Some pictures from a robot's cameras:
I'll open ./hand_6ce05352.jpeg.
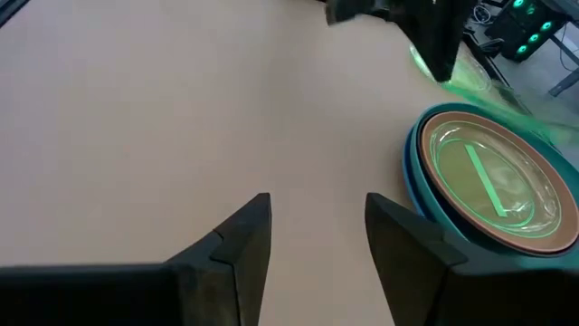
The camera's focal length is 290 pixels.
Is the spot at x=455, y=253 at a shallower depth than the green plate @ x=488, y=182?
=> yes
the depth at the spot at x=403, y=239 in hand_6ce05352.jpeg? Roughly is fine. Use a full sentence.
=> The camera is 77 millimeters from the spot at x=403, y=239 in hand_6ce05352.jpeg.
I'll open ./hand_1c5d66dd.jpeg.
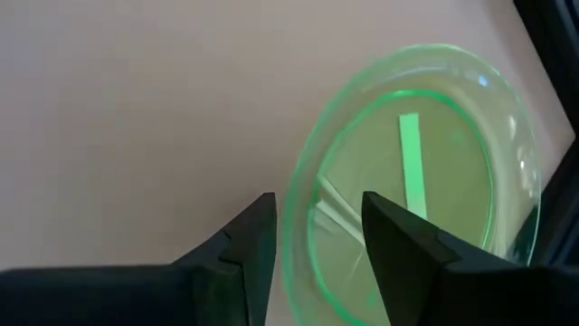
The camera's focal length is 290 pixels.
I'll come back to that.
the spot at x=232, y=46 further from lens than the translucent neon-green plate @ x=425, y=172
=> no
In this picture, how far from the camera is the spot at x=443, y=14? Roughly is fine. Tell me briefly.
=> Around 144 millimeters.
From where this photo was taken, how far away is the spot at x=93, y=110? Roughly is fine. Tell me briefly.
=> Roughly 90 millimeters from the viewpoint.
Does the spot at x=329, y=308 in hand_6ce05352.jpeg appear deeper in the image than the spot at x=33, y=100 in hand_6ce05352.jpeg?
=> no
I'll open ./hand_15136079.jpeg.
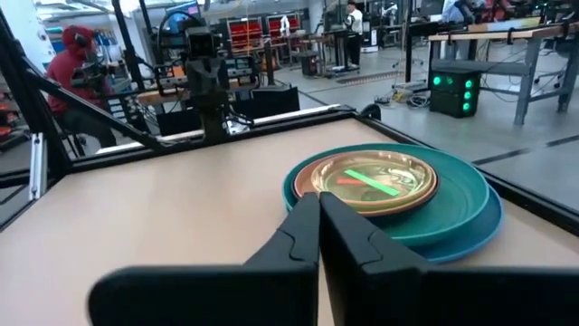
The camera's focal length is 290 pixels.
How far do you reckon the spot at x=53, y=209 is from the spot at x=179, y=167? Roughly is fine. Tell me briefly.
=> My estimate is 226 millimeters.
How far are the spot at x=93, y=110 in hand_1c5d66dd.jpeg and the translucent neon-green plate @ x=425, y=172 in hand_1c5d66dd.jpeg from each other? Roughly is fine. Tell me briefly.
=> It's about 139 millimeters.
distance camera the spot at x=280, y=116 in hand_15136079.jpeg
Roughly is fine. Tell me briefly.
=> I'd say 835 millimeters.
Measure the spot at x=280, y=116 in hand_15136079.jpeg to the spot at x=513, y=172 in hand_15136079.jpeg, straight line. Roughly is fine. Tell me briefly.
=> Somewhere around 2144 millimeters.
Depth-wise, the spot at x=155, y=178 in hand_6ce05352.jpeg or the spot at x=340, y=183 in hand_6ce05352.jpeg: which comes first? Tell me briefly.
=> the spot at x=155, y=178 in hand_6ce05352.jpeg
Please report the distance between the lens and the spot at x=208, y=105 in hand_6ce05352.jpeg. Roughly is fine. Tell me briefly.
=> It's about 322 millimeters away.
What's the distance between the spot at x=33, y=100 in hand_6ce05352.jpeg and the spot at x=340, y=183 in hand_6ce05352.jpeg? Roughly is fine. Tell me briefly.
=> About 303 millimeters apart.
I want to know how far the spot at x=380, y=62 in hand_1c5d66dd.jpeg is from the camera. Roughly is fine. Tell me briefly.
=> It's roughly 130 millimeters from the lens.
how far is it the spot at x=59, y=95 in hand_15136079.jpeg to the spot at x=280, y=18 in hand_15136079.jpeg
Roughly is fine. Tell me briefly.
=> Roughly 4776 millimeters.
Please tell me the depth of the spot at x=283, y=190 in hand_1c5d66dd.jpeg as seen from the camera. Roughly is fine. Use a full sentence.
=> The camera is 115 millimeters from the spot at x=283, y=190 in hand_1c5d66dd.jpeg.
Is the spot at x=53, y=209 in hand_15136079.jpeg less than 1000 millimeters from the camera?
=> yes
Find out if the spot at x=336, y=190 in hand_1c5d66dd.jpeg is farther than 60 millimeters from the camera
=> yes
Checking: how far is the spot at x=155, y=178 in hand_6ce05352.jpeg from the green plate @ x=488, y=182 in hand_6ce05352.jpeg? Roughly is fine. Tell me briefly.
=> They're about 365 millimeters apart.
